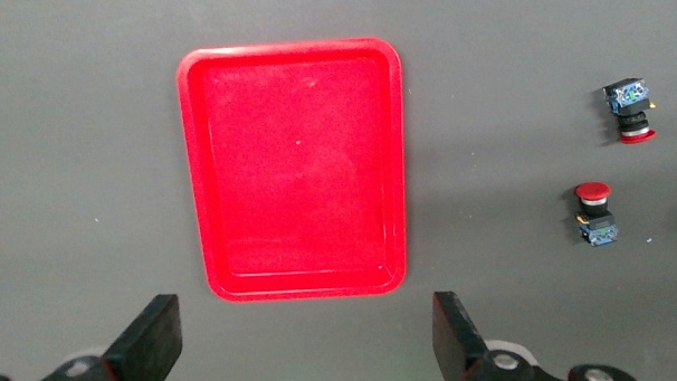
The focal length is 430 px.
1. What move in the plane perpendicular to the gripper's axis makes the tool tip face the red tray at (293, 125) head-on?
2 in left and 3 in up, roughly.
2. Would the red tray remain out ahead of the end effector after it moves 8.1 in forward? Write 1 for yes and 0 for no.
1
